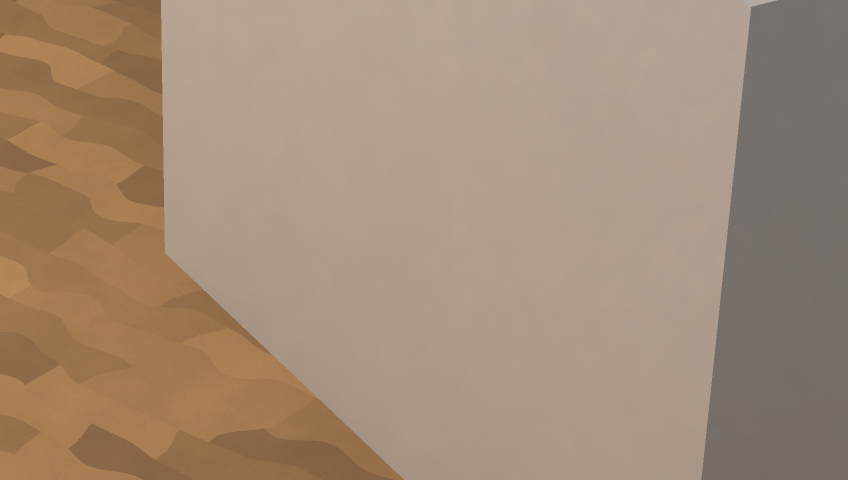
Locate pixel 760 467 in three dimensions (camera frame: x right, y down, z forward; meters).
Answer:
(0.088, 0.060, 0.704)

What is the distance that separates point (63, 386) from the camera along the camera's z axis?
34.46 inches

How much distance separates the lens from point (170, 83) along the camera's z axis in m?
0.913

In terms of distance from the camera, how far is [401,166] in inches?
31.04

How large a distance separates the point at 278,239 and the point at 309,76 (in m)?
0.069

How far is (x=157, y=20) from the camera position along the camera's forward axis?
111.7cm

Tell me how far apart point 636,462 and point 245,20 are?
219 millimetres

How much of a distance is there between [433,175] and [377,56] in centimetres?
4.0

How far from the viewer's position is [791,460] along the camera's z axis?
0.710 metres

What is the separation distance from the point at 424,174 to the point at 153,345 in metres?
0.161

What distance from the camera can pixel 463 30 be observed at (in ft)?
2.425

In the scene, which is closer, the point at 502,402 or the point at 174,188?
the point at 502,402

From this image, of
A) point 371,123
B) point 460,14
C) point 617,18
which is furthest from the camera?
point 371,123

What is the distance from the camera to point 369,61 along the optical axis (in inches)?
31.07

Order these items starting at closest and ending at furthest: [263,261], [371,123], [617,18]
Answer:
[617,18], [371,123], [263,261]

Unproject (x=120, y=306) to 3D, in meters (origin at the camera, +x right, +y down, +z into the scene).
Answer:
(-0.104, 0.023, 0.920)

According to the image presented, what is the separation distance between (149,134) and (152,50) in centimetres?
7.3

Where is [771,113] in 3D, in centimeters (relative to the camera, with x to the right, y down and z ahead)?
(8.4, -3.0, 64.6)

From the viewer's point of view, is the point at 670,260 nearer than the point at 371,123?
Yes

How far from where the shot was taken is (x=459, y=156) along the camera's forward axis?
0.758 m

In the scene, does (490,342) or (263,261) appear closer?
(490,342)

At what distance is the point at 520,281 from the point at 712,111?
0.376 ft

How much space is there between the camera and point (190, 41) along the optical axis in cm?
89.1
